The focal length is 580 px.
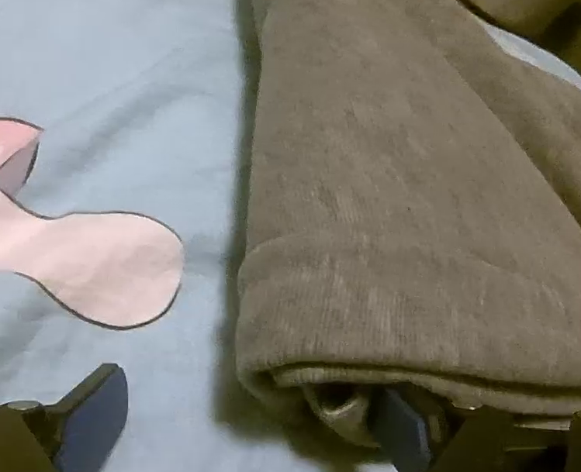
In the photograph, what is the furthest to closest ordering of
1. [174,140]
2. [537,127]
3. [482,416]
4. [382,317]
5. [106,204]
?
[537,127] → [174,140] → [106,204] → [382,317] → [482,416]

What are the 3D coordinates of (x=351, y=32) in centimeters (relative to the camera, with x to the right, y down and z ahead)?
(2.6, -8.4, 23.0)

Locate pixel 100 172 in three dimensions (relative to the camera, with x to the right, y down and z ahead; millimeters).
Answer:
(-67, -23, 198)

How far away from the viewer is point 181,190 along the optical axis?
0.208 metres

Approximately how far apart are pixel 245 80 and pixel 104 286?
0.144 metres

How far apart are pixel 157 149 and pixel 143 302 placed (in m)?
0.069

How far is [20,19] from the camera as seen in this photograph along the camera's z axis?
0.238 meters

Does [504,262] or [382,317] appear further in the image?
[504,262]

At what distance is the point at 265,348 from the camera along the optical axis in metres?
0.150

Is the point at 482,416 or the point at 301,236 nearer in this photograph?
the point at 482,416

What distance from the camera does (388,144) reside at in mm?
199

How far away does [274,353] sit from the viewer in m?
0.148

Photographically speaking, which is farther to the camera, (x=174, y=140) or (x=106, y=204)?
(x=174, y=140)

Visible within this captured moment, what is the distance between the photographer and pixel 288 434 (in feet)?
0.568

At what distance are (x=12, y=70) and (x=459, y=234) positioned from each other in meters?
0.183

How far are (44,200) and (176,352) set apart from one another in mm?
66

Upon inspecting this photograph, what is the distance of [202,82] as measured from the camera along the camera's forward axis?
25.9 centimetres

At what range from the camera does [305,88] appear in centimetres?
20.9

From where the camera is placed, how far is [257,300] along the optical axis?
0.160 meters

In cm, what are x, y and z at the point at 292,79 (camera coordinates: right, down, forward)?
(0.1, -5.9, 21.4)

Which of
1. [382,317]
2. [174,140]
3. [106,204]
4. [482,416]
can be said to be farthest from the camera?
[174,140]

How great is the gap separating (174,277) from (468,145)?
0.407 ft

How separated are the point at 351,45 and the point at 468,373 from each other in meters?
0.136
